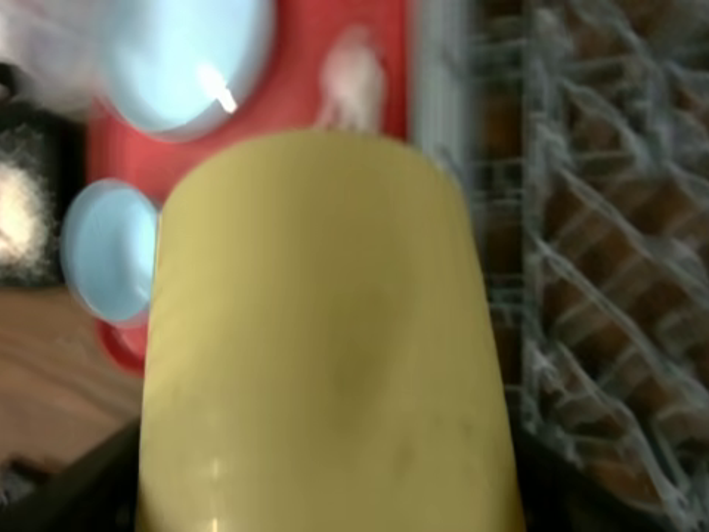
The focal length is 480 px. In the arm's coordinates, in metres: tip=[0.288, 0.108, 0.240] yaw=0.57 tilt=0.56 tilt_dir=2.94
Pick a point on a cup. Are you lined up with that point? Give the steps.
Cup: at (321, 325)
Going straight down, the gripper lands at: (322, 440)
Gap right in the image: about 0.009 m
Gap up in the image: about 0.027 m
Image right, in the arm's axes = (cos(yaw), sin(yaw)) = (cos(0.57), sin(0.57)) = (0.842, 0.540)
Image up, in the arm's axes = (-sin(yaw), cos(yaw)) = (-0.540, 0.842)
Move = gap right * image right + gap up * image up = 0.009 * (0.842, 0.540) + 0.027 * (-0.540, 0.842) = (-0.007, 0.028) m
Goal = tip + move = (0.288, 0.108) + (-0.007, 0.028) = (0.281, 0.136) m
Distance to move = sqrt((-0.007)^2 + 0.028^2) = 0.029 m
Lined up (within 0.02 m)? 0.029 >= 0.02, so no
